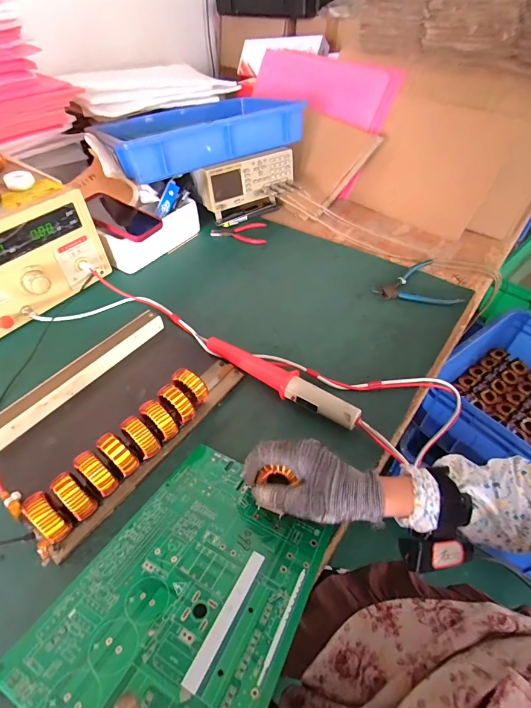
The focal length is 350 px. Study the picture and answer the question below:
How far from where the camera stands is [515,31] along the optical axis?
0.61 metres

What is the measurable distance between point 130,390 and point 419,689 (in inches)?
18.55

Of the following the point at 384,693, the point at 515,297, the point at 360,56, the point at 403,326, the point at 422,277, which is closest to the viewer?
the point at 384,693

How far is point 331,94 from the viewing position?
89.2 cm

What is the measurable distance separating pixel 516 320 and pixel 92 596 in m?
1.10

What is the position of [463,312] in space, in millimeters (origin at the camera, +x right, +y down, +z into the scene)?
(333, -71, 597)

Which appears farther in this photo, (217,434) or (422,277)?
(422,277)

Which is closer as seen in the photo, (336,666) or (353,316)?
(336,666)

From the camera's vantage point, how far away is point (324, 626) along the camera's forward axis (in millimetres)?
418

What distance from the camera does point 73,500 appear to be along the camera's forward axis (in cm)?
34.6

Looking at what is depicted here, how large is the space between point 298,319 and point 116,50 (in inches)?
52.64

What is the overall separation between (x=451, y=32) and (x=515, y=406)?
0.83 m

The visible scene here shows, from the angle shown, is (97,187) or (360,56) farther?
(360,56)

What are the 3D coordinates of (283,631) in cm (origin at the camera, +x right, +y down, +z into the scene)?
(1.5, 22.8, 29.1)

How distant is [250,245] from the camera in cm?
74.4

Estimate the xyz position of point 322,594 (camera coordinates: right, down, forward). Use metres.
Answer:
(0.070, 0.297, 0.437)

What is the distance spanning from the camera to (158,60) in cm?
127.3

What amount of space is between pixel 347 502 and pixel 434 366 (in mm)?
289

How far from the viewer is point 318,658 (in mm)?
416

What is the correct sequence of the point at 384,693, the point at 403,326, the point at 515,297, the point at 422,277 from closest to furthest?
1. the point at 384,693
2. the point at 403,326
3. the point at 422,277
4. the point at 515,297

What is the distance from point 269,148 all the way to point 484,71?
42.9 cm

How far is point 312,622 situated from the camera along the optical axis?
1.380 feet

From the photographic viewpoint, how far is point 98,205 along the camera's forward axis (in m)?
0.83
